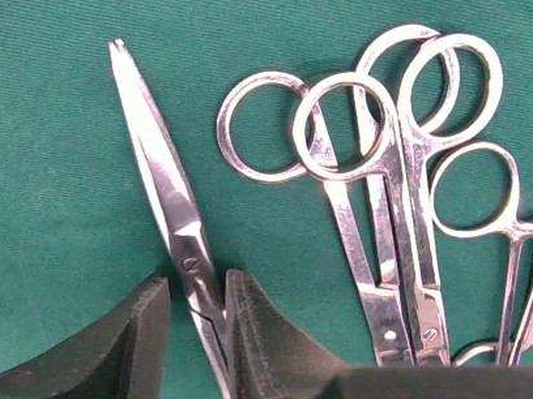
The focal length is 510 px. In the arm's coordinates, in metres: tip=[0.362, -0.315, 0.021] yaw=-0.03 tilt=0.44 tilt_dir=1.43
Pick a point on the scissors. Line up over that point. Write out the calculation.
Scissors: at (178, 215)
Where the gripper would land: (196, 282)
Offset right in the picture ≈ -0.005 m
Offset up in the picture ≈ 0.024 m
Picture right, in the arm's axes = (cos(yaw), sin(yaw)) = (cos(-0.03), sin(-0.03)) = (1.000, -0.030)
Picture up, in the arm's axes = (-sin(yaw), cos(yaw)) = (0.030, 1.000)
Move = offset right · picture right + offset up · picture up = -0.005 · (1.000, -0.030) + 0.024 · (0.030, 1.000) = (-0.004, 0.024) m
Target = tip + move = (0.362, -0.315) + (-0.004, 0.024) = (0.358, -0.291) m
Length of the move = √((-0.004)² + 0.024²) = 0.024 m
Lined up before moving (within 0.02 m)? 0.024 ≥ 0.02, so no
